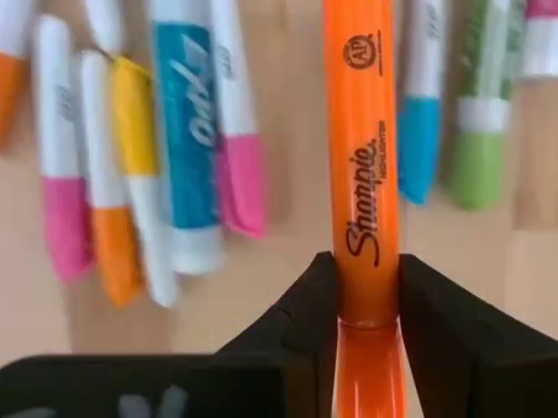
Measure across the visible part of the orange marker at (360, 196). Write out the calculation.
Physical size: about 1.6 cm
Opposite edges: (331, 197), (397, 195)
Size in the image = sqrt((397 - 331)^2 + (197 - 195)^2) = 66 px
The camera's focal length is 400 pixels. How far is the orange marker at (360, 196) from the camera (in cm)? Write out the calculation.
Depth = focal length * physical size / size in the image = 400 * 1.6 / 66 = 9.7 cm
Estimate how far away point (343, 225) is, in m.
0.097
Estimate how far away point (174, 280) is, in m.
0.142
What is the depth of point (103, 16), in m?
0.124
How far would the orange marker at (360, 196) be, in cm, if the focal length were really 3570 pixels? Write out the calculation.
Depth = focal length * physical size / size in the image = 3570 * 1.6 / 66 = 86.5 cm
